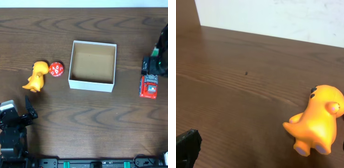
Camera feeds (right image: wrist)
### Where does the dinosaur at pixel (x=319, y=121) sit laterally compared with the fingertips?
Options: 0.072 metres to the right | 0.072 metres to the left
0.072 metres to the right

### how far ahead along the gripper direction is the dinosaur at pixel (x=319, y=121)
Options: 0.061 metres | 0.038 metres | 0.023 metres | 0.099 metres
0.099 metres

